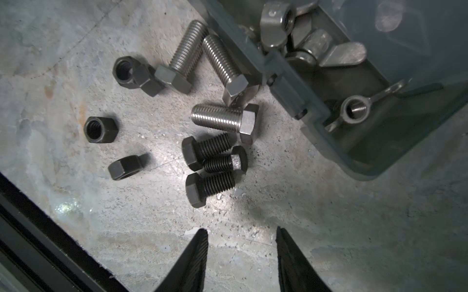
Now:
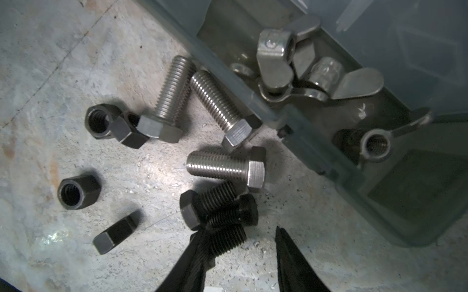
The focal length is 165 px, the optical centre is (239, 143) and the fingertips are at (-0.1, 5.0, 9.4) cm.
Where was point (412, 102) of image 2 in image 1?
[391, 75]
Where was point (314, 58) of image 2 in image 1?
[309, 31]
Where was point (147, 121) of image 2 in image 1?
[163, 69]
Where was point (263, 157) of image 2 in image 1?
[255, 109]
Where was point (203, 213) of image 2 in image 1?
[200, 156]
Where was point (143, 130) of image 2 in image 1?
[159, 76]
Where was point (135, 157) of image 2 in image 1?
[150, 107]
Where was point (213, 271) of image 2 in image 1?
[203, 214]
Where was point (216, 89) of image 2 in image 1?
[222, 50]
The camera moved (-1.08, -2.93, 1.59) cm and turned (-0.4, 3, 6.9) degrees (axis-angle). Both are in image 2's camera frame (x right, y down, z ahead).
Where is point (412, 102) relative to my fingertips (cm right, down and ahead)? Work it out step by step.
Match in image 1: (391, 75)
Lens distortion: small
Without the rotation = (391, 75) rotated by (0.4, -3, -6.9) degrees = (367, 60)
Parallax in x = 367 - 412 = -45 px
Pixels from centre = 367 - 239 = 128 px
Depth = (focal length × move right - pixels from centre × move ahead) / parallax = (165 × (-1.08) - 128 × 1.59) / (-45) = (-178.2 - 203.52) / (-45) = -381.72 / (-45) = 8.5 cm
Right of the camera = (x - centre x) × depth / focal length = (412 - 239) × 8.5 / 165 = 8.9 cm
Down from the camera = (y - centre y) × depth / focal length = (102 - 143) × 8.5 / 165 = -2.1 cm
Offset = (right, down, depth) - fingertips = (8.9, -2.1, 8.5) - (-0.1, 5.0, 9.4) = (9.0, -7.1, -0.9) cm
Between the fingers? no
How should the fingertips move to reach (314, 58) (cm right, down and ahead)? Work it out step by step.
Match in image 1: (309, 31)
Lens distortion: small
Without the rotation = (309, 31) rotated by (0.4, -3, -6.9) degrees = (286, 24)
Parallax in y = 24 - 58 = -34 px
Pixels from centre = 24 - 143 = -119 px
Depth = (focal length × move down - pixels from centre × move ahead) / parallax = (165 × (-2.93) - (-119) × 1.59) / (-34) = (-483.45 - (-189.21)) / (-34) = -294.24 / (-34) = 8.7 cm
Right of the camera ≈ 3.9 cm
Down from the camera ≈ -4.2 cm
Offset = (right, down, depth) - fingertips = (3.9, -4.2, 8.7) - (-0.1, 5.0, 9.4) = (4.0, -9.2, -0.7) cm
Between the fingers? no
